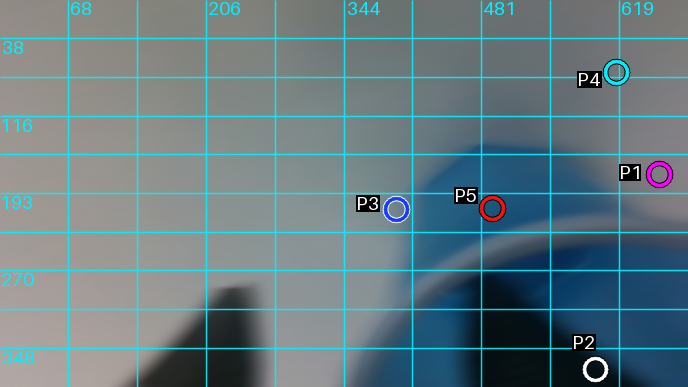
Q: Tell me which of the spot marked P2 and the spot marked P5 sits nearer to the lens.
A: The spot marked P2
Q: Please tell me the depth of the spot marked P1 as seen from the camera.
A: 14.2 centimetres
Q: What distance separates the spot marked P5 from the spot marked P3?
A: 2.5 centimetres
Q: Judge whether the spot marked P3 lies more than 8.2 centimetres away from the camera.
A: Yes
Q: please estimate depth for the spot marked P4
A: 13.4 centimetres
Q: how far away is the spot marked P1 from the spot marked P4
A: 2.8 centimetres
